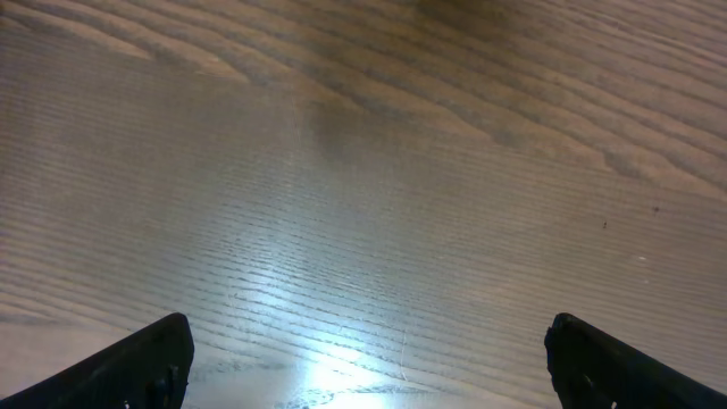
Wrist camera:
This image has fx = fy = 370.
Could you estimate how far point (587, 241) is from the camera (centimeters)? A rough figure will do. 26
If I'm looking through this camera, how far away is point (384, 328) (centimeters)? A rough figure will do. 26
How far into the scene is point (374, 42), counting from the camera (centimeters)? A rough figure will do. 23
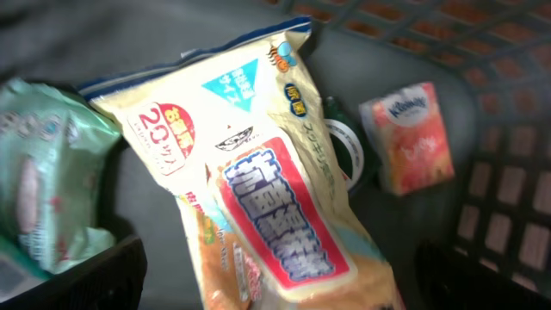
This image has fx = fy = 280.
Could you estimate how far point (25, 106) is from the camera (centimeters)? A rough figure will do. 15
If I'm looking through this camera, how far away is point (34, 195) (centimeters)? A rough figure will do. 15
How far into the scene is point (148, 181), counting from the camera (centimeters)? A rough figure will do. 20
